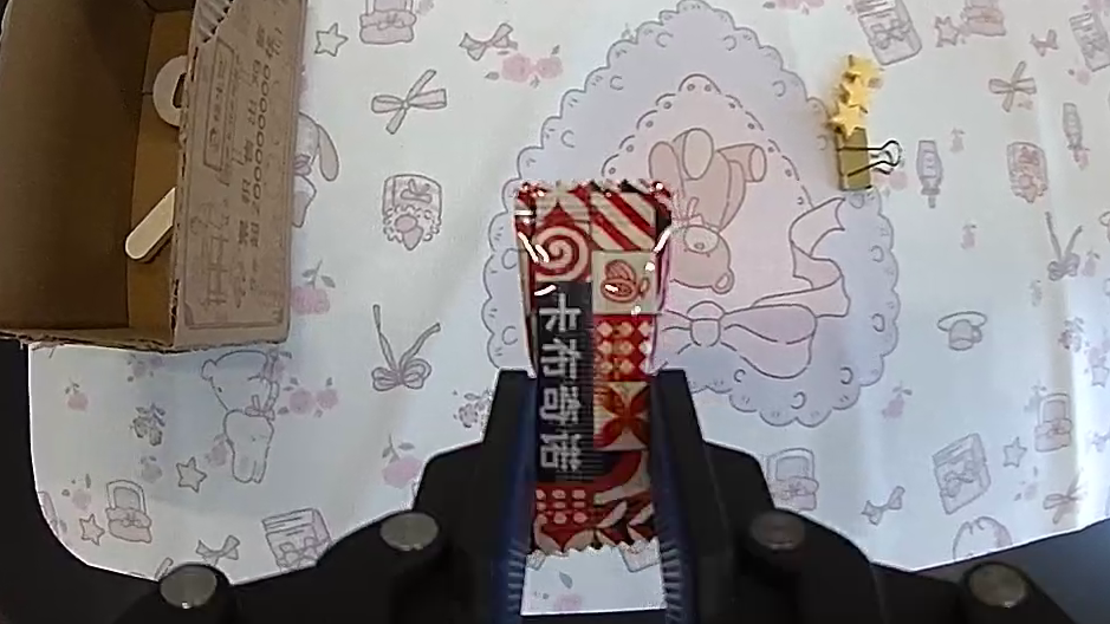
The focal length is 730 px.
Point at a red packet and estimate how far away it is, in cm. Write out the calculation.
Location: (594, 355)
Opposite edges: (593, 181), (602, 549)
Apparent size = sqrt((602 - 593)**2 + (549 - 181)**2) = 368 px
Real size ~ 6.5 cm
Depth = focal length * real size / apparent size = 730 * 6.5 / 368 = 12.9 cm
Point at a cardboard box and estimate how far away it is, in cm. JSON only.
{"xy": [242, 179], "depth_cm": 29.4}
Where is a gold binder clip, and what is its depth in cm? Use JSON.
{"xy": [857, 130], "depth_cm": 38.9}
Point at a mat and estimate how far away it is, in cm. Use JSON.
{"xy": [987, 251], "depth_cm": 39.8}
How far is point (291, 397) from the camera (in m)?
0.35
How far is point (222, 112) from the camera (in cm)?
27.1
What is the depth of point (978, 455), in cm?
37.8
